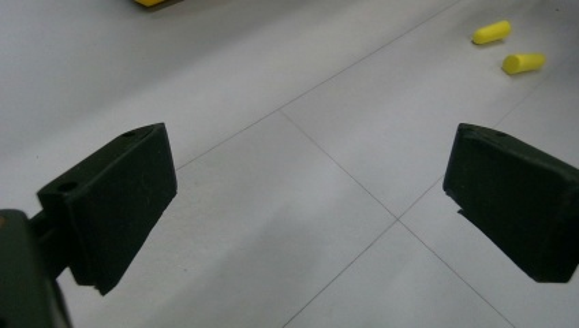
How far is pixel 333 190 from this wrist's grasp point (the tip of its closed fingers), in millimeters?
51

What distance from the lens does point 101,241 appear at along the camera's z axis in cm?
6.3

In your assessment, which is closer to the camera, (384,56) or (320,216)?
(320,216)

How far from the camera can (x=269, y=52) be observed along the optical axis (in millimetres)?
212

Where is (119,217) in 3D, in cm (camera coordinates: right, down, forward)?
(-3.9, 1.2, 6.8)

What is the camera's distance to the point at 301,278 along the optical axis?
128 millimetres

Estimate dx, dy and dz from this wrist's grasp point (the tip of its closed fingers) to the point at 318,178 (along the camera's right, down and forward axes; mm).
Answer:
(11, 12, 48)

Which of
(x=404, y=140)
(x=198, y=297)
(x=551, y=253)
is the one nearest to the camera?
(x=551, y=253)

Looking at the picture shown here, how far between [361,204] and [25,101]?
211 millimetres

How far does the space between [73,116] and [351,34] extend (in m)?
0.20

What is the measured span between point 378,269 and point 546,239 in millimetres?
78

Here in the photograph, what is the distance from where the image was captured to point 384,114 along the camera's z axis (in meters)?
0.18

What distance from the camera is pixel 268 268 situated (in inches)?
5.11

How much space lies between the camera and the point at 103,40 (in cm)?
21.8

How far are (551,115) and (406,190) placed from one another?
114 millimetres

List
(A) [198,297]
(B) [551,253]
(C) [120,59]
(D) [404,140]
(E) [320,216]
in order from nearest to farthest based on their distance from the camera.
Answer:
(B) [551,253]
(A) [198,297]
(E) [320,216]
(D) [404,140]
(C) [120,59]

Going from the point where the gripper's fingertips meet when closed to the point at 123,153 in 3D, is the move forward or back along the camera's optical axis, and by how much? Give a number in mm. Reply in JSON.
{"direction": "back", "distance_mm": 37}

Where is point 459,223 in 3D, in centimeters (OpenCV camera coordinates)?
(8.2, 2.9, 14.2)

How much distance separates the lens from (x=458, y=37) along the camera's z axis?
22.3cm

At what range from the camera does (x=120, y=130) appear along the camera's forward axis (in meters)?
0.17

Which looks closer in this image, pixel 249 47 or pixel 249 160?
pixel 249 160

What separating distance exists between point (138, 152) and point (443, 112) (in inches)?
6.79

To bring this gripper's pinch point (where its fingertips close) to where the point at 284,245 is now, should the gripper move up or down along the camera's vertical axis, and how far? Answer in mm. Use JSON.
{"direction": "down", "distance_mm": 42}

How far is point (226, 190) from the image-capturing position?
151mm

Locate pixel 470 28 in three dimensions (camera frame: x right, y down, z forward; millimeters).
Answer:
(142, -107, 230)

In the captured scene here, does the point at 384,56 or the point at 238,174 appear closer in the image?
the point at 238,174

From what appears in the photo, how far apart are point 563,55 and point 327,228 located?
222 millimetres
